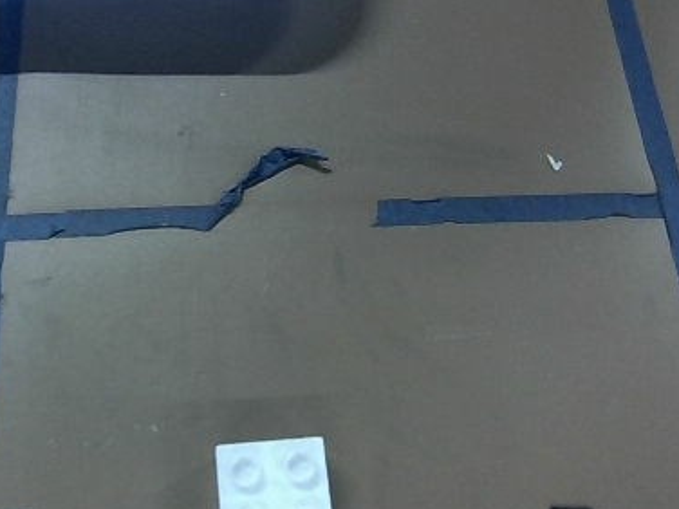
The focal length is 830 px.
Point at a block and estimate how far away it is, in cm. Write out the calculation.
Pixel: (269, 481)
Edge pixels: (220, 504), (329, 494)
Span in pixels = sqrt((329 - 220)^2 + (504 - 494)^2) = 109 px
Physical span: about 3.0 cm
Distance = focal length * physical span / span in pixels = 830 * 3.0 / 109 = 22.8 cm
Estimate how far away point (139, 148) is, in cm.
29.4
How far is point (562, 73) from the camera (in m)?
0.31
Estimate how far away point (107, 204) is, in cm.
28.5
